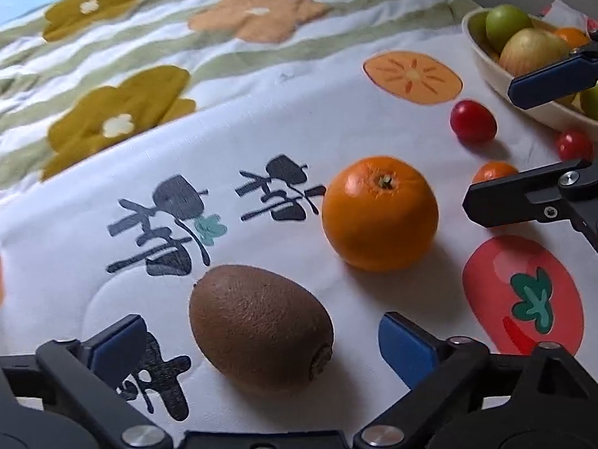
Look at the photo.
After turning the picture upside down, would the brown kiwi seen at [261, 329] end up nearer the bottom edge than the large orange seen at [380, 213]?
No
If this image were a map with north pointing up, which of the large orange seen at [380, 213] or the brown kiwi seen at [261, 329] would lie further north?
The large orange
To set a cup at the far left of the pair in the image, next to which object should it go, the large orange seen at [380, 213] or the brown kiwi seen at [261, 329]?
The brown kiwi
